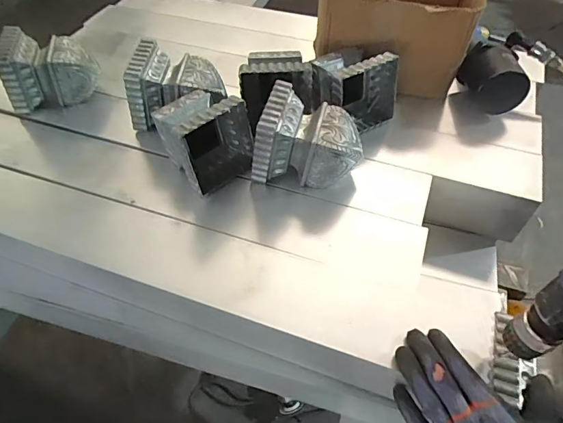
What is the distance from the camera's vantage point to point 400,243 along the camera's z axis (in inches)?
20.96

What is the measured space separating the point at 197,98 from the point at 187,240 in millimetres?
208

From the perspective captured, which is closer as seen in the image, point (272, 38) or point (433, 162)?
point (433, 162)

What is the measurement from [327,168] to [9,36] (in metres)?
0.58

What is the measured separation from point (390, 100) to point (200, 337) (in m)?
0.46

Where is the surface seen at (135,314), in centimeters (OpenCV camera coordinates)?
(-20.8, 14.7, 57.8)

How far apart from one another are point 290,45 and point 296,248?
51.3 cm

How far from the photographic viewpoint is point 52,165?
2.056 feet

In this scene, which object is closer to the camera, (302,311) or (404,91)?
(302,311)

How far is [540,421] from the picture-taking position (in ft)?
1.29

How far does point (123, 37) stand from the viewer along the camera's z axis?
89.1 centimetres

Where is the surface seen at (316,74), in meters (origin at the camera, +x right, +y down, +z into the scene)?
(0.054, -0.213, 0.629)

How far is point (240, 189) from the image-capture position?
1.933 feet

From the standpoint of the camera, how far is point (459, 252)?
629 mm

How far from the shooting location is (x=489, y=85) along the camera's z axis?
1.992 ft

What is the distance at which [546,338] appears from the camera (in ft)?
1.22

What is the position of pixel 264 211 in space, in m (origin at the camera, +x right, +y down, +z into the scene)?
(-0.024, 0.000, 0.567)

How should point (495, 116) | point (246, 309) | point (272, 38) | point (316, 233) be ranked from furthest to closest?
point (272, 38)
point (495, 116)
point (316, 233)
point (246, 309)

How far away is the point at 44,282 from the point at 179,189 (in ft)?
0.83

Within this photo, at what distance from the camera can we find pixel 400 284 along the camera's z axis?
506mm

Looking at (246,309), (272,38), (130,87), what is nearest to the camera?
(246,309)

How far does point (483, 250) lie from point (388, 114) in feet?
0.85

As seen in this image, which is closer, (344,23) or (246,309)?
(246,309)
